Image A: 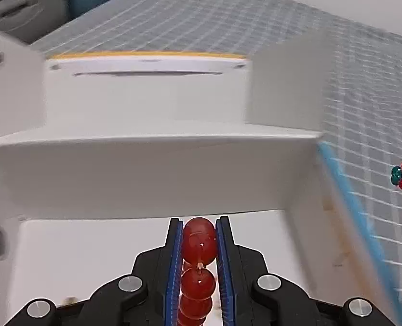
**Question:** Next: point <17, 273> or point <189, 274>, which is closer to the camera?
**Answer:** Point <189, 274> is nearer.

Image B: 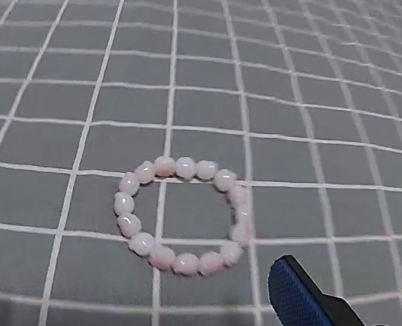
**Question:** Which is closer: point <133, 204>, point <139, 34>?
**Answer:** point <133, 204>

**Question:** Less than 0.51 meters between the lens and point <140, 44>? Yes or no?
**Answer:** yes

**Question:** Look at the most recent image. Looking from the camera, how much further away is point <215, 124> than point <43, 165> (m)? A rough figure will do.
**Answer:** Roughly 0.05 meters farther from the camera.

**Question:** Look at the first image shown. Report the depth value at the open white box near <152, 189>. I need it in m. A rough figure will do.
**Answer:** I'd estimate 0.30 meters.

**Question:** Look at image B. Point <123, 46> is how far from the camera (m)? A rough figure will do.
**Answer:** Estimated at 0.26 meters.

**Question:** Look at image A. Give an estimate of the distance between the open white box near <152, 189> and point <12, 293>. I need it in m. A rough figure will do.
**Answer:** Looks like 0.19 meters.

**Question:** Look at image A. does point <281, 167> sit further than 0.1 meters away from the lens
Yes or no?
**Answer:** yes

